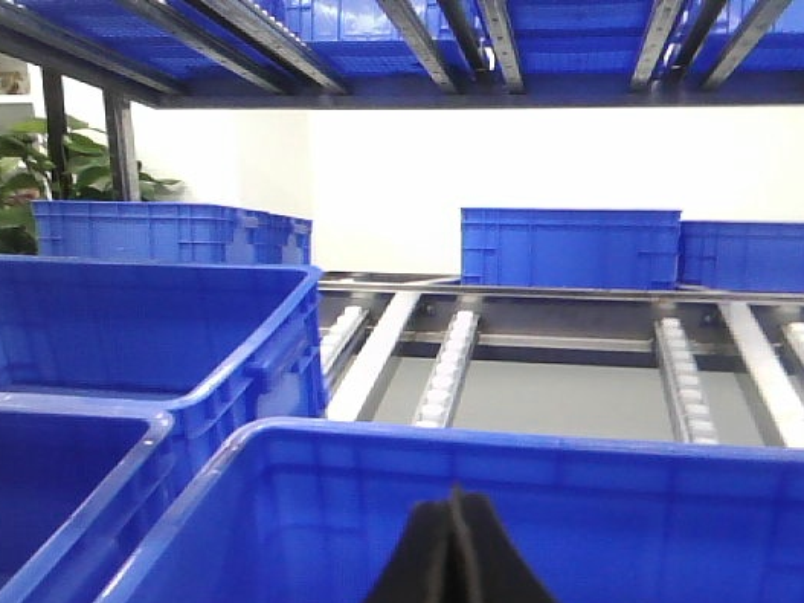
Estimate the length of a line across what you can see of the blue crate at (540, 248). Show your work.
True size ≈ 39.7 cm
Opposite edges: (462, 247), (676, 250)
Size in pixels = √((676 − 462)² + (250 − 247)²) = 214 px
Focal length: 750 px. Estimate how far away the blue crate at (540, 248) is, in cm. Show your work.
Distance = focal length × true size ÷ size in pixels = 750 × 39.7 ÷ 214 = 139.1 cm
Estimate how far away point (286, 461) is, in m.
0.50
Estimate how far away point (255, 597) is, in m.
0.51
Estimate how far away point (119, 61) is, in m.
1.73
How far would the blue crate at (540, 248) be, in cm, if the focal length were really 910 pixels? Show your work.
Distance = focal length × true size ÷ size in pixels = 910 × 39.7 ÷ 214 = 168.8 cm
